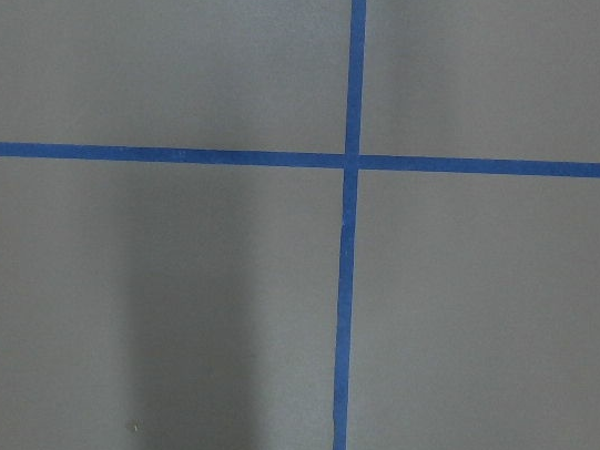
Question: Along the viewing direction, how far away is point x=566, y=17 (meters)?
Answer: 0.354 meters

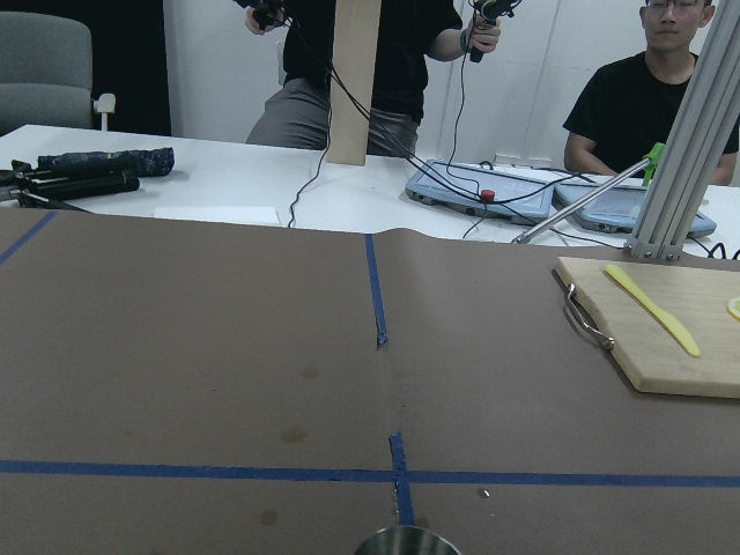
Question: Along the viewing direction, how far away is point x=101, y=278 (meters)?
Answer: 0.563 meters

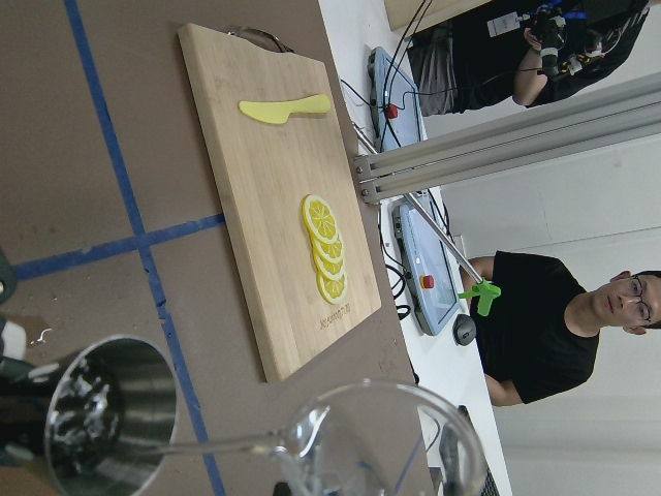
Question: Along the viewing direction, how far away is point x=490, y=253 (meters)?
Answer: 2.540 meters

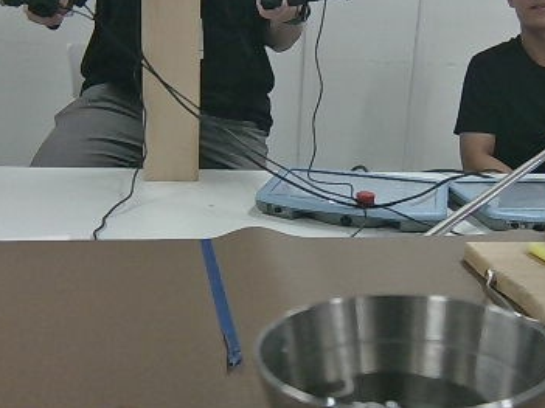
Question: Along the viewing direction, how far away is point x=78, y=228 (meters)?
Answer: 1.024 meters

